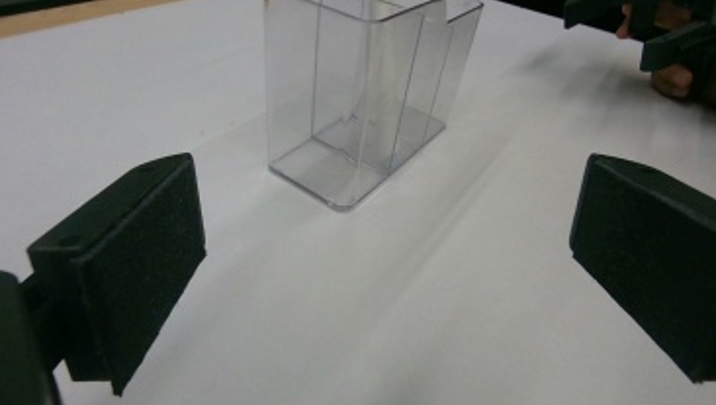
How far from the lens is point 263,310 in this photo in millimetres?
183

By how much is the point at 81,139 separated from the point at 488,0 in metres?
0.529

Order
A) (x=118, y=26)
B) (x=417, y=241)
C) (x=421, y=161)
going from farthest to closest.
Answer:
(x=118, y=26), (x=421, y=161), (x=417, y=241)

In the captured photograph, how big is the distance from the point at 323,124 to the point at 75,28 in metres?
0.305

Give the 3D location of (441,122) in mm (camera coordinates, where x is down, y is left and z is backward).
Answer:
(-55, -57, -292)

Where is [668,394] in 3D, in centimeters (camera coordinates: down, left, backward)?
(7.8, -12.6, -17.4)

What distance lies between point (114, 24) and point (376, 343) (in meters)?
0.380

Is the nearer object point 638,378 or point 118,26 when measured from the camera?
point 638,378

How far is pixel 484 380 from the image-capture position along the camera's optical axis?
16.9cm

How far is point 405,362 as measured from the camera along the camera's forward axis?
0.564 feet

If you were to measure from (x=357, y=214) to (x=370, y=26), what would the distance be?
10.2 centimetres

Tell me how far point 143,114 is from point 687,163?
0.387 m

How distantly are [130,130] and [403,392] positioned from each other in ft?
0.743

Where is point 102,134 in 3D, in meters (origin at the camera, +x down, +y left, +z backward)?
(-0.043, 0.159, -0.262)

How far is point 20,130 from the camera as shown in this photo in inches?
10.11

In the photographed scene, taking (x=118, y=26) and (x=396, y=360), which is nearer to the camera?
(x=396, y=360)

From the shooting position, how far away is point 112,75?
1.038 feet

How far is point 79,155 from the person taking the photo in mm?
244

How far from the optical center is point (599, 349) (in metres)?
0.185

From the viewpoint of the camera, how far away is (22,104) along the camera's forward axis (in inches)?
10.87

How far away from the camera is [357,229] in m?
0.223

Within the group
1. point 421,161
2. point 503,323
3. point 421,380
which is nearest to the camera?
point 421,380

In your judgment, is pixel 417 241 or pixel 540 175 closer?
pixel 417 241
